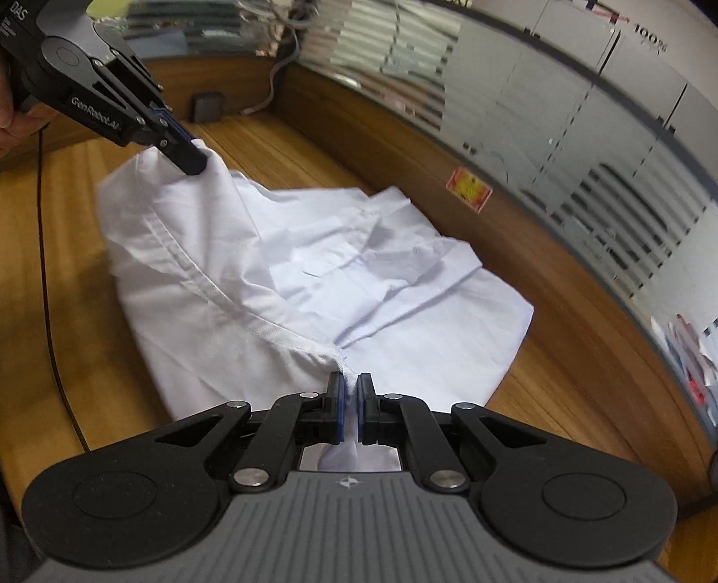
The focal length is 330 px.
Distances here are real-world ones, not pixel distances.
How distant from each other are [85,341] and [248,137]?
433 mm

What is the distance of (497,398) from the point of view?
1.053 feet

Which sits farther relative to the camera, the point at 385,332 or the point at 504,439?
the point at 385,332

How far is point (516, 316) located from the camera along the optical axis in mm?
367

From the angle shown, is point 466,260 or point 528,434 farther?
point 466,260

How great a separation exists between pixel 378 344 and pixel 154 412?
0.663ft

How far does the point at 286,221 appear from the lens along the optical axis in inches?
13.90

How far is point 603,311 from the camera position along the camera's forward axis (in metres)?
0.318

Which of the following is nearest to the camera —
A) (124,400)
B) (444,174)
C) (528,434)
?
(528,434)

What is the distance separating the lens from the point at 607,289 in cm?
30.8

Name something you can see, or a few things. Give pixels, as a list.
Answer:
- stitched hem [216,296]
- dark cable [47,315]

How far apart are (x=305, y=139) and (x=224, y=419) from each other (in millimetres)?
592

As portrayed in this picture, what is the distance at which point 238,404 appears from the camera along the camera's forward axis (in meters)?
0.089

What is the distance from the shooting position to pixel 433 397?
11.08 inches

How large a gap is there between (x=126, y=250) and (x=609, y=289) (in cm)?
46.1

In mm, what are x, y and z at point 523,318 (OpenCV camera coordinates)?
(205, 18, 367)

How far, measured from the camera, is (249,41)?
48.4cm

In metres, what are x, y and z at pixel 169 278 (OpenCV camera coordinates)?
(-0.101, -0.014, 0.166)
